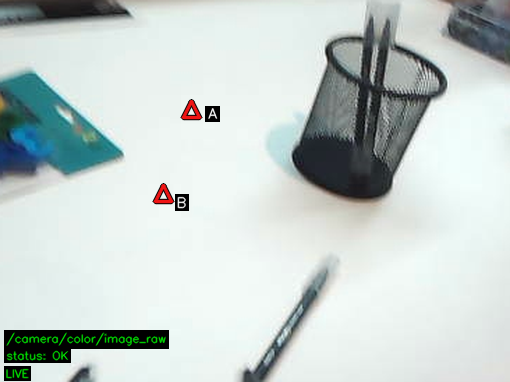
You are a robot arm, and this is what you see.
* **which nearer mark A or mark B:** mark B
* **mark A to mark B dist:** 4.7 in
